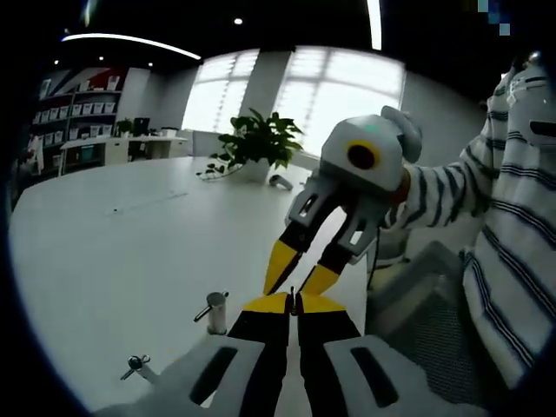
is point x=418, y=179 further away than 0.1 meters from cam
Yep.

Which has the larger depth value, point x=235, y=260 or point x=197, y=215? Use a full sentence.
Comparing point x=197, y=215 and point x=235, y=260, the more distant object is point x=197, y=215.

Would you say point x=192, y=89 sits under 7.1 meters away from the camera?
Yep.

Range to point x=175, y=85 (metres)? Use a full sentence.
The camera's distance to point x=175, y=85 comes out to 3.27 meters.

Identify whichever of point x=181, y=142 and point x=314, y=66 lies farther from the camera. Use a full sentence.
Of point x=181, y=142 and point x=314, y=66, the one farther from the camera is point x=181, y=142.

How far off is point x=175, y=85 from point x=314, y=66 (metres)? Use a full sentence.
In the real scene, point x=314, y=66 and point x=175, y=85 are separated by 3.77 meters, point to point.

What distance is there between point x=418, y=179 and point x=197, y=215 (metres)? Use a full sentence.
The distance from point x=418, y=179 to point x=197, y=215 is 0.47 meters.

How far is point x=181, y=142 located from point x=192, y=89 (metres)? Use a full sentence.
As the crow flies, point x=181, y=142 to point x=192, y=89 is 1.72 meters.

